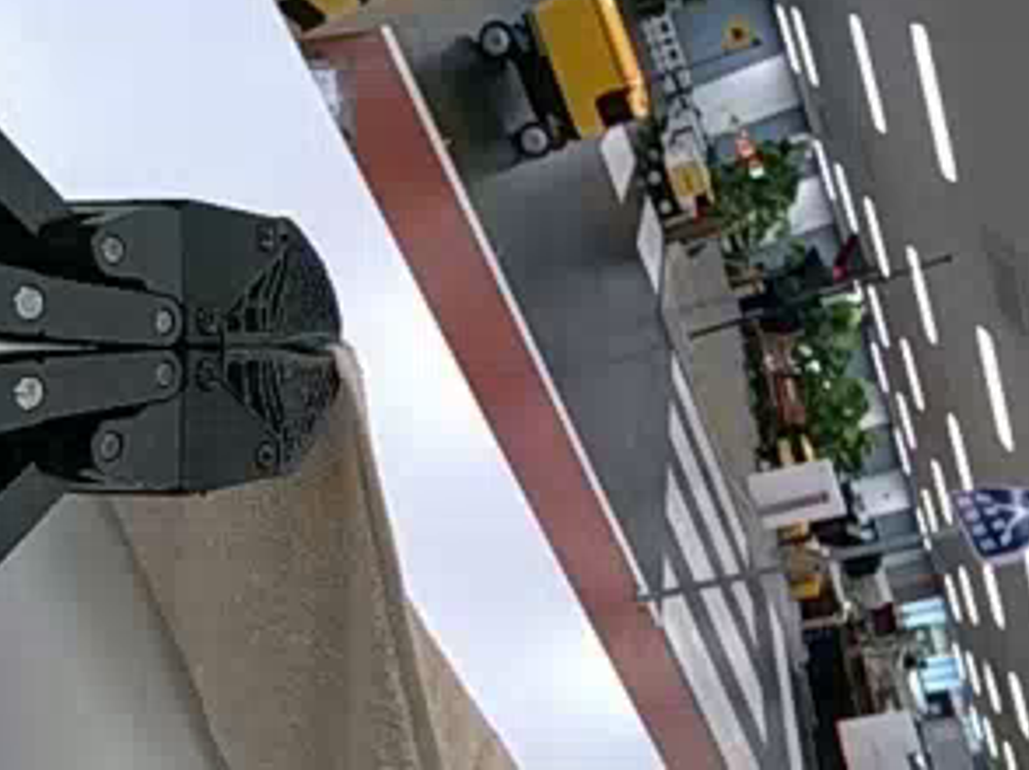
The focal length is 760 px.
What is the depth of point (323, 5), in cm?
203.5
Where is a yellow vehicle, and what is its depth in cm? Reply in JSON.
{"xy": [565, 47], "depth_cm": 390.2}
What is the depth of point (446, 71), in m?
3.478
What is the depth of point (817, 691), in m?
8.616
